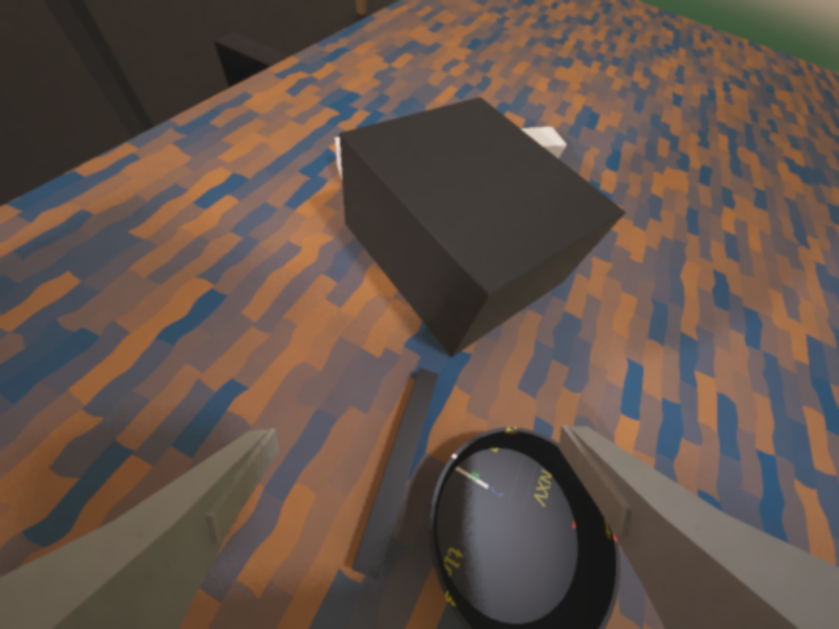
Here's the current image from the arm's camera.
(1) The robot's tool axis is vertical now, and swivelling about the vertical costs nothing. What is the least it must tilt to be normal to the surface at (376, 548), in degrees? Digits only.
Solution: 0
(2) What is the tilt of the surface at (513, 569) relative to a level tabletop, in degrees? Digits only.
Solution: 0
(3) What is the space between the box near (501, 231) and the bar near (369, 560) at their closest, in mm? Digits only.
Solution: 17
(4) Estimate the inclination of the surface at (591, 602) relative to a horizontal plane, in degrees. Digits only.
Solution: 76
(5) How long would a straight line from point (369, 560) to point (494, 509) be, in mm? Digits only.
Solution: 58
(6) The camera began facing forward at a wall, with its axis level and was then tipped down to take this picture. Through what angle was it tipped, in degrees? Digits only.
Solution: 59
